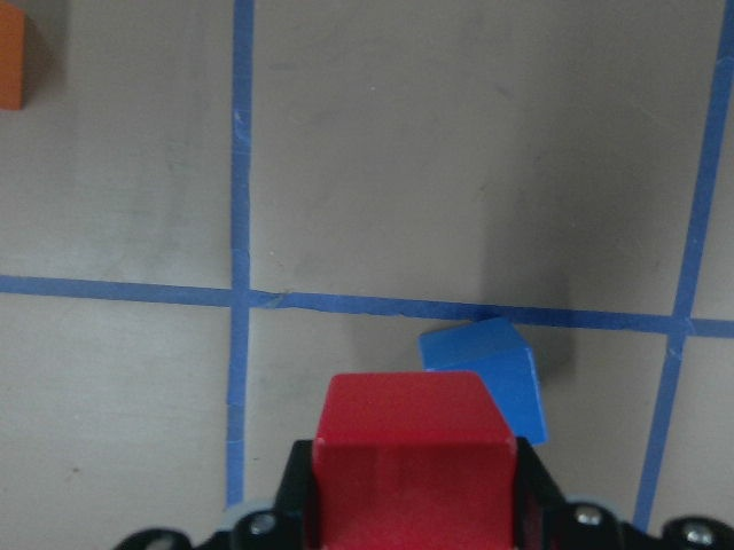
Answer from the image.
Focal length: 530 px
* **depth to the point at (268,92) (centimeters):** 26.5
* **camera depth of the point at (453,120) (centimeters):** 26.7
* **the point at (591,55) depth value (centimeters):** 26.0
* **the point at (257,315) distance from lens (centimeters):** 28.8
